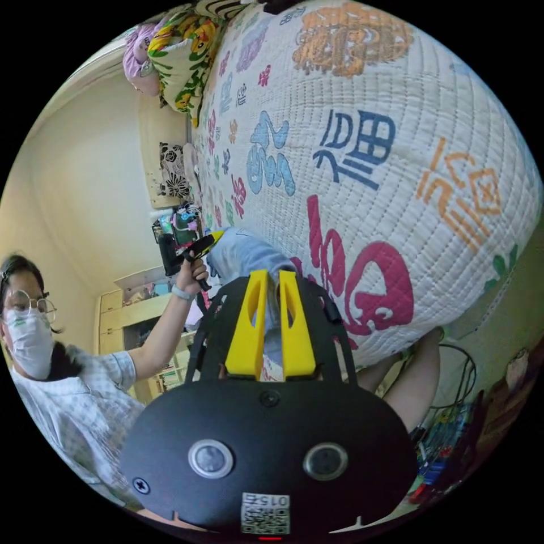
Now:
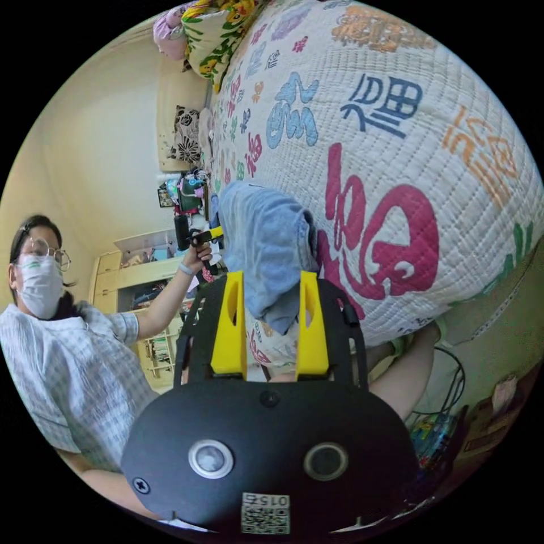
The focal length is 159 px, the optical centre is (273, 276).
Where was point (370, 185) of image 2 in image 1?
[347, 240]
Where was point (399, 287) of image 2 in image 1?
[382, 325]
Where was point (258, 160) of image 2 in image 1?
[244, 202]
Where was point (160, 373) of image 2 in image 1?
hidden
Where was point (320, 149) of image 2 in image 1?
[299, 199]
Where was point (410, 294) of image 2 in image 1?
[394, 327]
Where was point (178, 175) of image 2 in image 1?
[170, 210]
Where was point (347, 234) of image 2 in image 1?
[332, 282]
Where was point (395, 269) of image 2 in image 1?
[376, 313]
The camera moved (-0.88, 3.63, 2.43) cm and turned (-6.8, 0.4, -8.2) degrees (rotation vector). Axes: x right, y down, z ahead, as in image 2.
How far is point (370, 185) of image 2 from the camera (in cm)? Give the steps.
Same point in image 1: (347, 240)
Lens distortion: too large to triangulate
Depth ≈ 10.4 cm
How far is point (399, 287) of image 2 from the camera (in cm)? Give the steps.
Same point in image 1: (382, 325)
Lens distortion: too large to triangulate
Depth ≈ 10.9 cm
